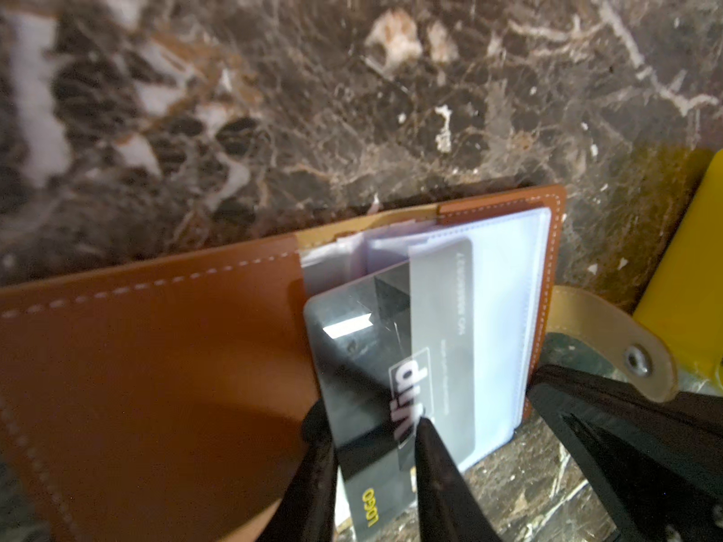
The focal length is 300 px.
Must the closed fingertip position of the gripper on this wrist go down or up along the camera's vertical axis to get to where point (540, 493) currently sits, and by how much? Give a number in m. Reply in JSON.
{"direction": "down", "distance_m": 0.079}

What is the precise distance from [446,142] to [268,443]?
9.2 centimetres

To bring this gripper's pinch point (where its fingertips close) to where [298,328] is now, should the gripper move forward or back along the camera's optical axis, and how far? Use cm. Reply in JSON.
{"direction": "back", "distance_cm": 2.2}

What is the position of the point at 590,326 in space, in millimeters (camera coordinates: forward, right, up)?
(116, 90, -20)

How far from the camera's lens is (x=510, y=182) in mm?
106

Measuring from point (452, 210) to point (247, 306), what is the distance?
62 mm

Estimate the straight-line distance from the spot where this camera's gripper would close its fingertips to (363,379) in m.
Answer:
0.024

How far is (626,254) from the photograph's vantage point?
0.517ft

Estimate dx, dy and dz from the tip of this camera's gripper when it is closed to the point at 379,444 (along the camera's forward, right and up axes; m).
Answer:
(-0.003, 0.003, -0.001)

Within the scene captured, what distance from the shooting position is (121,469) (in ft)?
0.212

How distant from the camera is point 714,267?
151 millimetres

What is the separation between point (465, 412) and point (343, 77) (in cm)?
10.9

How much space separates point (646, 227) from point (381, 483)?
7.19 inches

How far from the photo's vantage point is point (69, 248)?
0.199 ft

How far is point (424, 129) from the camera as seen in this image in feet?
0.283

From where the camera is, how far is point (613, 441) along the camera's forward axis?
0.443 feet

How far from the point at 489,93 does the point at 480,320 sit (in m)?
0.068

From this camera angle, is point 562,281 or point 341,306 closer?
point 341,306

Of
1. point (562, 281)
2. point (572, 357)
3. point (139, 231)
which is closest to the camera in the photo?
point (139, 231)

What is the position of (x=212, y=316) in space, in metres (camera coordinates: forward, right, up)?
(0.064, -0.031, -0.009)

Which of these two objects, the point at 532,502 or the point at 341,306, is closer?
the point at 341,306

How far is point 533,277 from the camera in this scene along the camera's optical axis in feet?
0.359

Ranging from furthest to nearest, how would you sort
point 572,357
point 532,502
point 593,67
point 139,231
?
point 532,502, point 572,357, point 593,67, point 139,231

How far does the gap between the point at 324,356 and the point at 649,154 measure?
179 mm

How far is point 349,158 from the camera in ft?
0.260

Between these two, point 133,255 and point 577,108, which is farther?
point 577,108

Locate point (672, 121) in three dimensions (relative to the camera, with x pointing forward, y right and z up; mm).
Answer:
(143, 155, 69)
